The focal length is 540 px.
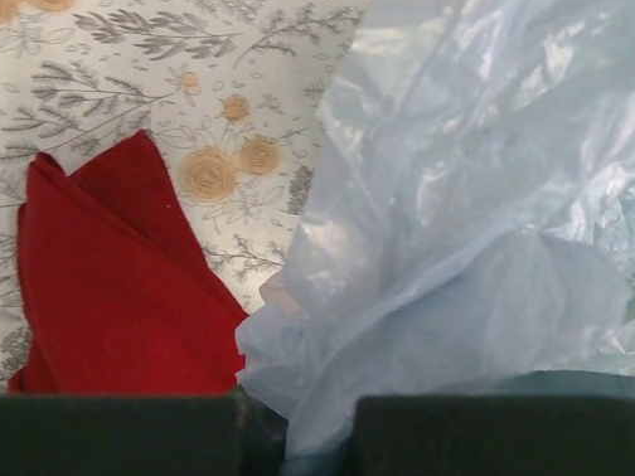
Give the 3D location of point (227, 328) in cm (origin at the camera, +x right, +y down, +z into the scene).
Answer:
(-5.9, 5.9, 35.8)

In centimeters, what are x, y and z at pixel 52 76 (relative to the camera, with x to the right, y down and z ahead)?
(-17.6, -10.8, 36.5)

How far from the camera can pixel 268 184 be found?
1.321ft

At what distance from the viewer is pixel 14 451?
0.032 m

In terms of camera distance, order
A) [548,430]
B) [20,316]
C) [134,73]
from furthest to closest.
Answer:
1. [134,73]
2. [20,316]
3. [548,430]

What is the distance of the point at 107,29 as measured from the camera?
37.9 centimetres

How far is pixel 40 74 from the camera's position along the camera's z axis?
1.192 ft

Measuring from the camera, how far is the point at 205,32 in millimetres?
400

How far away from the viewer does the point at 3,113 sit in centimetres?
35.4

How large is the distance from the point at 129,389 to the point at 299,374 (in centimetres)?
24.9

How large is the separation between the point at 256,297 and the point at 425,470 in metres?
0.364

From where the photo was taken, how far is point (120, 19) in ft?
1.256

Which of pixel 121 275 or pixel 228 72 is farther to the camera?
pixel 228 72

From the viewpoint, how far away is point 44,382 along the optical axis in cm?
31.7

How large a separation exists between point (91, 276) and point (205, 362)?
8.7 centimetres

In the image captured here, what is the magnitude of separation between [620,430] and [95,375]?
0.316 m

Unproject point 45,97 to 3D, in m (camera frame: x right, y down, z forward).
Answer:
(-0.179, -0.093, 0.363)

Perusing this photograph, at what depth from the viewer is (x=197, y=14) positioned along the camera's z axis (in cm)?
40.0

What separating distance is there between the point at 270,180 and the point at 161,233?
90mm

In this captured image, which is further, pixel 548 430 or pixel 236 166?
pixel 236 166

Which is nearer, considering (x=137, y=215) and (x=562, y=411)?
(x=562, y=411)

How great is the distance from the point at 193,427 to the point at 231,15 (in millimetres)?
418

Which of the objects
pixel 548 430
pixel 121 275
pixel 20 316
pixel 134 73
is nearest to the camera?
pixel 548 430
